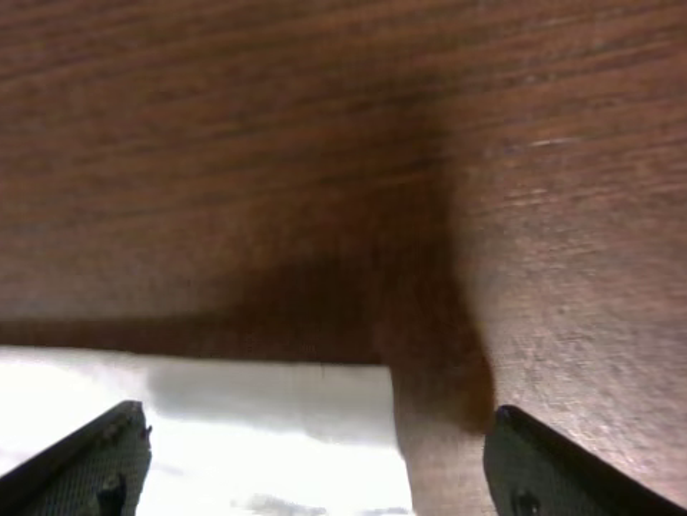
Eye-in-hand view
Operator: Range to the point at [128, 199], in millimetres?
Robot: 99 millimetres
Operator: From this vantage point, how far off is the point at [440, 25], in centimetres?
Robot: 9.0 centimetres
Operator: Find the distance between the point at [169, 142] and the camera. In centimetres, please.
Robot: 9.6 centimetres
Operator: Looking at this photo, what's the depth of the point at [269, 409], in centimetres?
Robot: 10.6 centimetres
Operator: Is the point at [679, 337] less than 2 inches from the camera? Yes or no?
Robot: no
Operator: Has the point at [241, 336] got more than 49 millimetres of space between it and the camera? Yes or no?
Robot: yes
